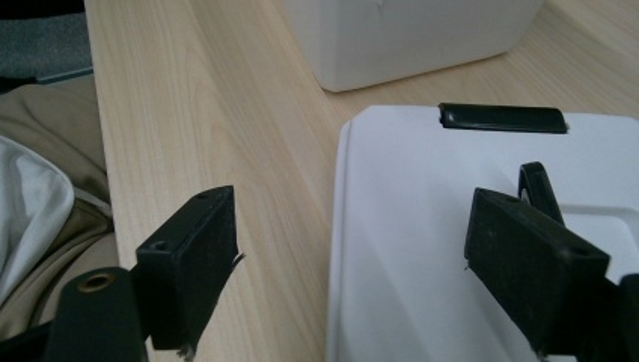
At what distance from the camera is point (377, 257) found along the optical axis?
0.473ft

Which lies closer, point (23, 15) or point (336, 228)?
point (336, 228)

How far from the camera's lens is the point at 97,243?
27.5 centimetres

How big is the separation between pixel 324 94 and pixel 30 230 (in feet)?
0.805

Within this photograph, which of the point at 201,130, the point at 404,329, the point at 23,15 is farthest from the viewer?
the point at 23,15

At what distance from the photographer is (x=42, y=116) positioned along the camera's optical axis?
316 mm

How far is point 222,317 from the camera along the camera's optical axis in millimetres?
158

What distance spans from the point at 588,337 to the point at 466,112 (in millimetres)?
137

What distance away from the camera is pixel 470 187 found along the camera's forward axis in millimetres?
161

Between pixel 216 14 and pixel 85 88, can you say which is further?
pixel 85 88

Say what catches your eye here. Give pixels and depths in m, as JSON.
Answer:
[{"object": "lid", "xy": [421, 249], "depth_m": 0.146}, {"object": "bin", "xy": [407, 38], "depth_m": 0.199}]

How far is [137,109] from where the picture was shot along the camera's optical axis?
0.222 meters

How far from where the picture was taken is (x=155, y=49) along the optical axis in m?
0.251

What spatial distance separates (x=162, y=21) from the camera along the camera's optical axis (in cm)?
26.6

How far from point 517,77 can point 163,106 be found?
0.256 metres

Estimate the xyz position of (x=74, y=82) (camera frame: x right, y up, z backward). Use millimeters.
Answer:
(-264, 108, -351)

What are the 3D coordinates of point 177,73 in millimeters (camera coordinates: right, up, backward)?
(-104, 80, -239)

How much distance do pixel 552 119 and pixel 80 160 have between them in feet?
1.240
